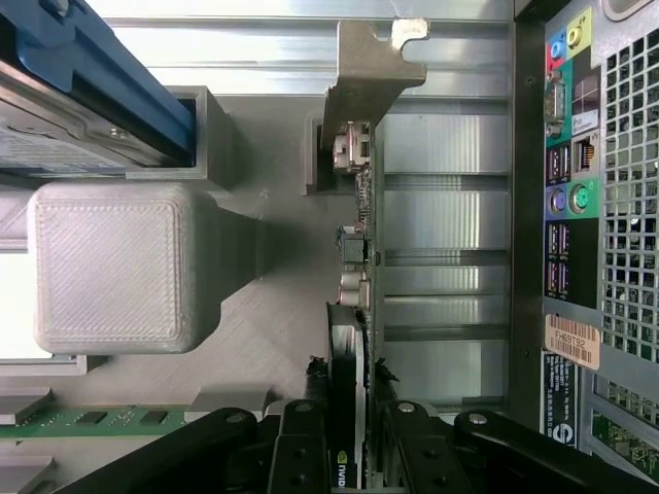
- depth reading for point (21, 421) (mm): 184
- point (183, 420) depth estimate (mm): 190
- est. distance point (231, 448) to point (596, 272) (mm): 152
- point (231, 448) camera depth (mm): 92
